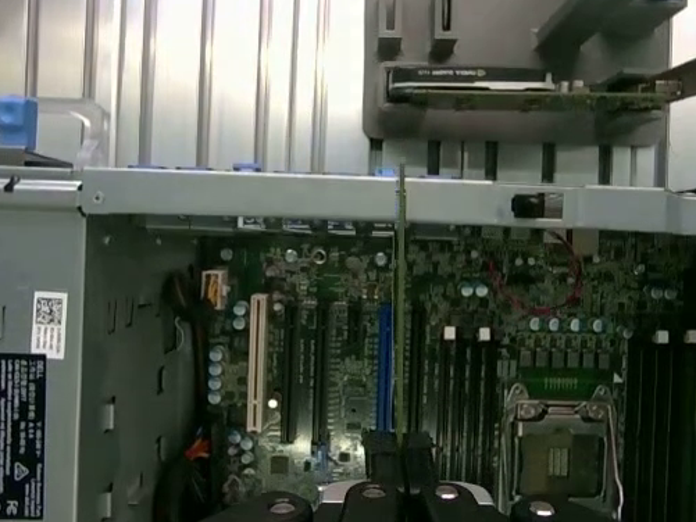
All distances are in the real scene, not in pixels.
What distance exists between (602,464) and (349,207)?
27.0cm

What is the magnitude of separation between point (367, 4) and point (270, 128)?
0.107 m

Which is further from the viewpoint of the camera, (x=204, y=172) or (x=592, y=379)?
(x=592, y=379)

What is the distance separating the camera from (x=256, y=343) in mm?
346

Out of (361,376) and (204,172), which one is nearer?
(204,172)

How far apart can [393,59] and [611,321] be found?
22.6 cm

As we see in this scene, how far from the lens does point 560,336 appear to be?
0.353 metres

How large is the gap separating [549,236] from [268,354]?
191 mm

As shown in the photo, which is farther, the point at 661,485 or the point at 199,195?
the point at 661,485

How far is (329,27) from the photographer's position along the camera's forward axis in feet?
1.213

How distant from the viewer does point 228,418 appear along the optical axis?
1.177 ft

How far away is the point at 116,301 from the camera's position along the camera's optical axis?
24.3 cm

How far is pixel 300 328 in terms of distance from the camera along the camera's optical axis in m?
0.357

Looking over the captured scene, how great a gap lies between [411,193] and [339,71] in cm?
19.8

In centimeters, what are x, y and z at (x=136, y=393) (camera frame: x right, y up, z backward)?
(-10.2, -6.4, -27.1)

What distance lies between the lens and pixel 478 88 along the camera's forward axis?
0.958 feet

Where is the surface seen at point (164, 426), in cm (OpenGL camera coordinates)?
(-10.1, -9.2, -30.9)

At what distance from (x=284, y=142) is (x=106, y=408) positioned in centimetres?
20.5

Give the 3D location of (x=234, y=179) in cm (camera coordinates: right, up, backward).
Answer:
(-4.3, 3.1, -20.6)

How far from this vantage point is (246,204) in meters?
0.207

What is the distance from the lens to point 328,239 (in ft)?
1.171
